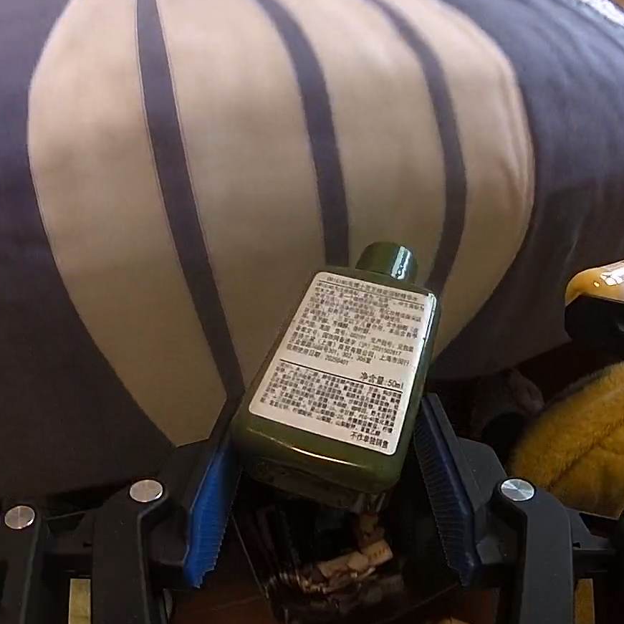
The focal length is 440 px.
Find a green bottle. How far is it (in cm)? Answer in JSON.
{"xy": [322, 424], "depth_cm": 9.5}
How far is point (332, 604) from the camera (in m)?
0.423
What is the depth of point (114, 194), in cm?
13.0
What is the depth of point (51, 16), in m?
0.168
